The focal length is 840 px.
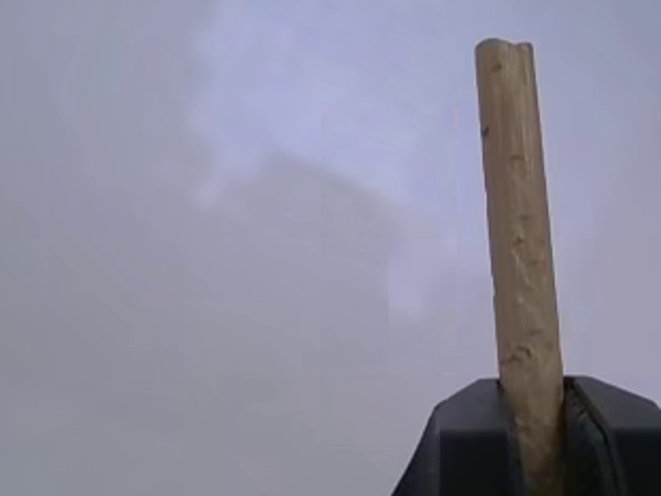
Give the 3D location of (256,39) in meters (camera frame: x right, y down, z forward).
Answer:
(-0.041, -0.118, 0.508)

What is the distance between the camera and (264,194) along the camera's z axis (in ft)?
1.65

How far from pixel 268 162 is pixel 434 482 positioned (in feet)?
1.45

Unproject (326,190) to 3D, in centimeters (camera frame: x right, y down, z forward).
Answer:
(-0.1, -3.3, 50.6)

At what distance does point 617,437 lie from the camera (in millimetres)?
72

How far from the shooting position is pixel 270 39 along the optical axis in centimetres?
50.9

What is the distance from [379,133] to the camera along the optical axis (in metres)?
0.51

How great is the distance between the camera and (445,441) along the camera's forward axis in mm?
73

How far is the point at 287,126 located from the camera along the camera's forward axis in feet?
1.66

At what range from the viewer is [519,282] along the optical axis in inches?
3.87

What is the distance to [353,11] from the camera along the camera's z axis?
513 millimetres

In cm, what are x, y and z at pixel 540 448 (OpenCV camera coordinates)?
(2.3, 2.1, 8.7)

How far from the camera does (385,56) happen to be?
51.2 cm
